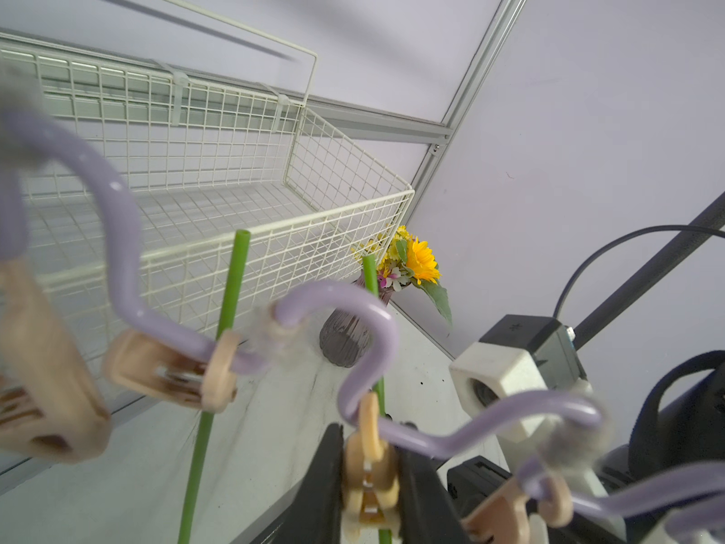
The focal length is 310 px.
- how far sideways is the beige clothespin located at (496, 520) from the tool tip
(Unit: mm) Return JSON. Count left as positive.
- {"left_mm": -54}
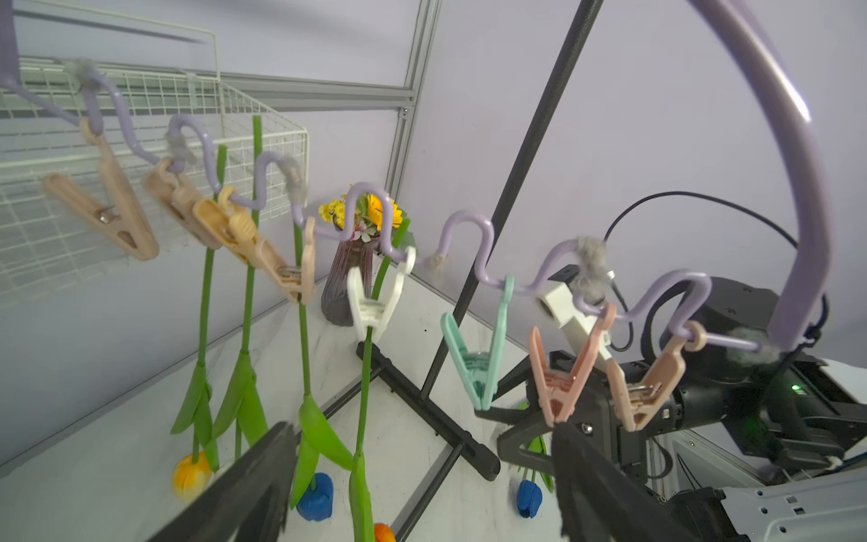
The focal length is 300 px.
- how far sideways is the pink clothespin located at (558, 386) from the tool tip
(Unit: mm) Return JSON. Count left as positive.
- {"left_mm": -88}
